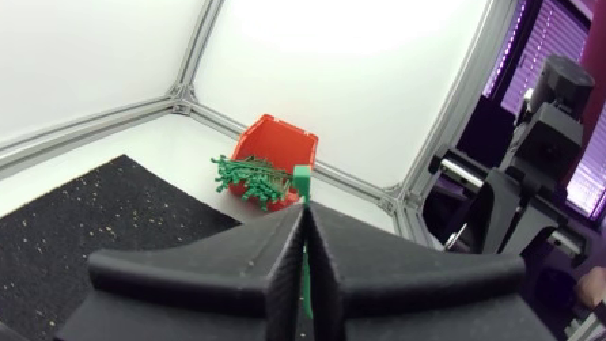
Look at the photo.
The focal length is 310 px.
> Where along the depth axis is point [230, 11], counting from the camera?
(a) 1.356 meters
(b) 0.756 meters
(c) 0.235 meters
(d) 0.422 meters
(b)
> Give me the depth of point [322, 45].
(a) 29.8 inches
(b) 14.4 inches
(a)
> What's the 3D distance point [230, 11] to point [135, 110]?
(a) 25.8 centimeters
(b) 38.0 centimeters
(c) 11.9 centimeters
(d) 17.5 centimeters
(b)
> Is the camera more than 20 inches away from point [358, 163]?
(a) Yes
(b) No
(a)
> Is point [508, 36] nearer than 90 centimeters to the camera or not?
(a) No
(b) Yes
(a)
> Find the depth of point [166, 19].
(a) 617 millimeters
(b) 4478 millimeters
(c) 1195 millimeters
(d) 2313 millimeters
(a)
